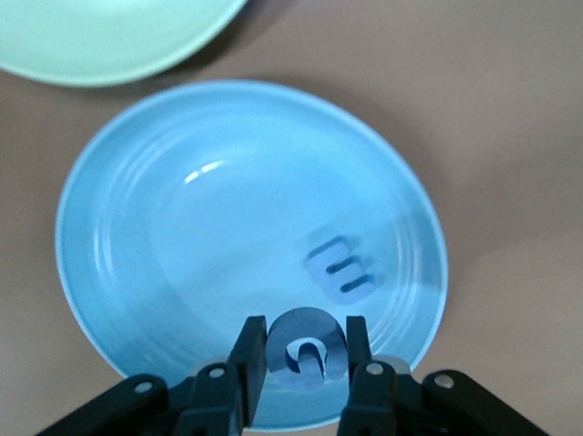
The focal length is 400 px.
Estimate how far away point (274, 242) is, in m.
0.208
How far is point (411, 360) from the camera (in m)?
0.205
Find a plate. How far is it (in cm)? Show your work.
Pixel: (204, 205)
Endpoints: (55, 243), (435, 215)
Size in pixels = sqrt((435 - 55)^2 + (243 - 215)^2) = 381 px
Real size ≈ 18.3 cm
Depth = focal length * real size / size in pixels = 400 * 18.3 / 381 = 19.2 cm
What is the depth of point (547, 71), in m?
0.188
